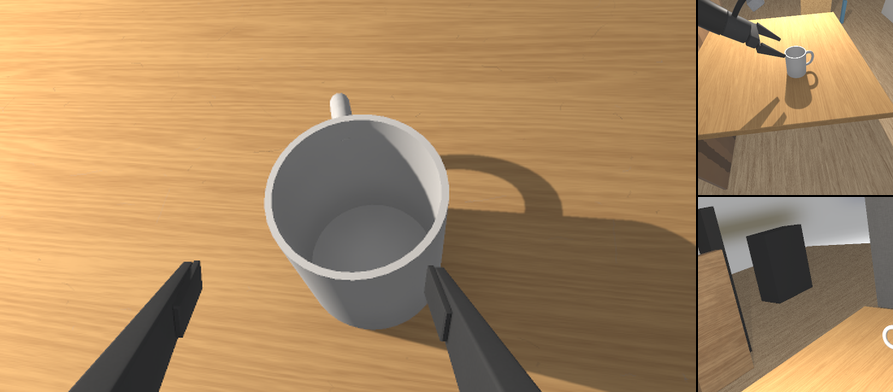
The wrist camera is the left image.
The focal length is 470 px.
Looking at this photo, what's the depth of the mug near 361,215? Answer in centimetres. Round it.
It's about 28 centimetres away.
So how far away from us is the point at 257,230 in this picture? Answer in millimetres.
Approximately 291 millimetres.
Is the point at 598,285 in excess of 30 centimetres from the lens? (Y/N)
N
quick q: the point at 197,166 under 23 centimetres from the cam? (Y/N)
N
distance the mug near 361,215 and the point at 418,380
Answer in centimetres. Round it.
I get 10 centimetres.
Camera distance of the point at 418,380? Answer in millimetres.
It's 241 millimetres away.
